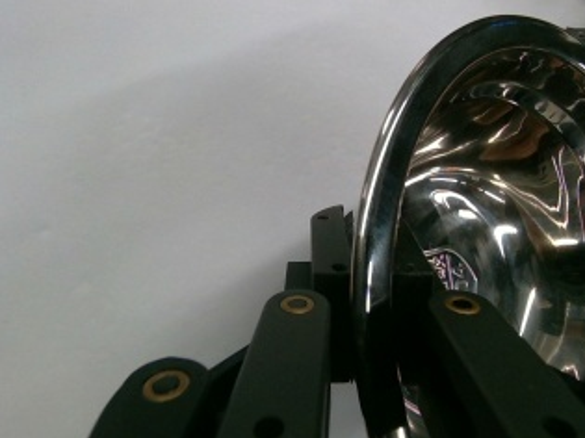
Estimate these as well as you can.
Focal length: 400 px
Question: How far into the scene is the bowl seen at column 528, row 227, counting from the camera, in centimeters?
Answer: It's about 15.6 centimeters away.

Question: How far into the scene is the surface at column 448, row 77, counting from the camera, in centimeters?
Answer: It's about 8.4 centimeters away.

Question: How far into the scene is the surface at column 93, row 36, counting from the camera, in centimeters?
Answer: It's about 15.0 centimeters away.

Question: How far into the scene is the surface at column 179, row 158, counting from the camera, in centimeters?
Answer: It's about 15.1 centimeters away.

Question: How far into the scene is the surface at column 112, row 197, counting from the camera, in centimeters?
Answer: It's about 14.0 centimeters away.

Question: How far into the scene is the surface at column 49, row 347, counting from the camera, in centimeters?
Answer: It's about 12.6 centimeters away.

